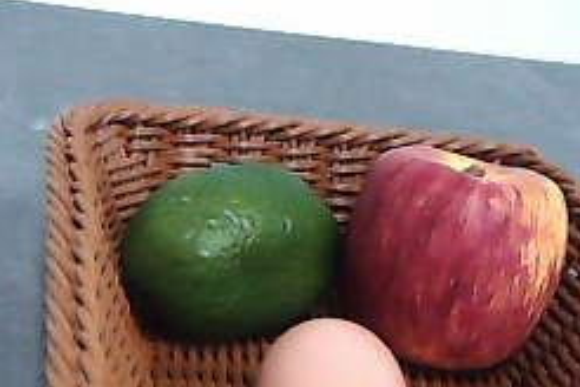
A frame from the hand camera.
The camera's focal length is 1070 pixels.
The basket located at (95, 381) lies, in relation to the red apple, on the left side of it in the image.
The vertical direction in the picture that takes the red apple to the basket located at (95, 381) is down.
